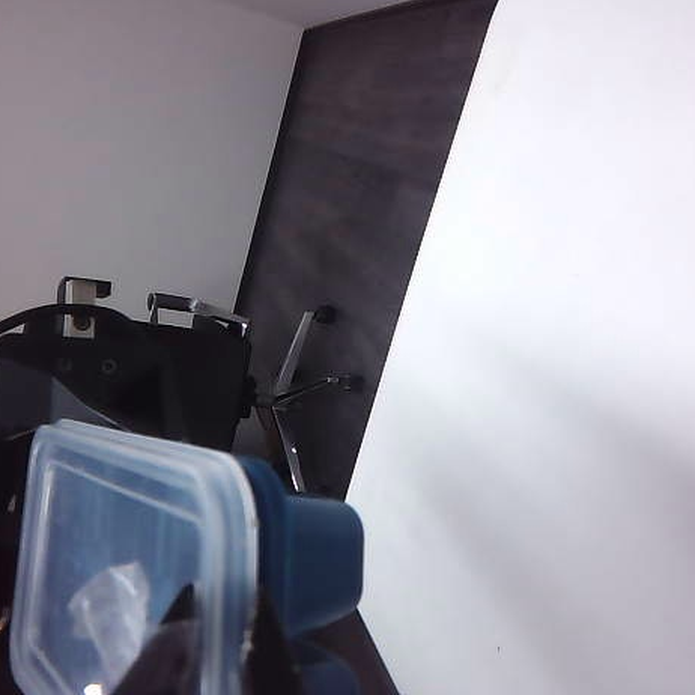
Operator: Would the gripper have to move left or right to meet the lid at pixel 136,518?
Robot: The answer is left.
Operator: The lid at pixel 136,518: how far in front of the fingers, along the direction the hand points?
Robot: 3.0 cm from the fingertips.
